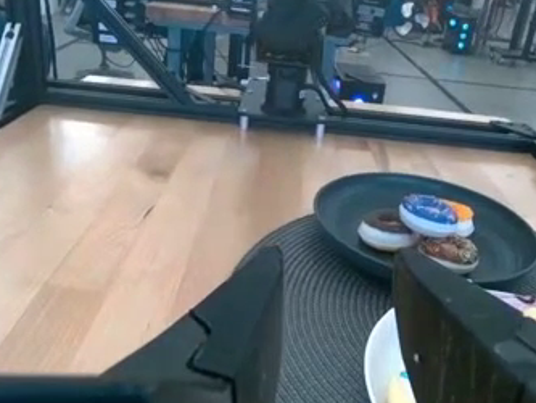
### For alignment with the black plate at (x=361, y=192), what lateral step should the arm take? I need it in centimeters. Number only. Use signs: + is right.
+6.3

### How far off is the white plate at (x=383, y=358) from the hand's fingertips? I need it in centimeters. Number only.
22.2

### Am I, at my fingertips, closer than 70 centimeters to the donut at (x=383, y=231)? (Y/N)
Y

### fingertips to the black plate at (x=361, y=192), forward component along the gripper's axis only? I need it in centimeters. Number only.
38.4

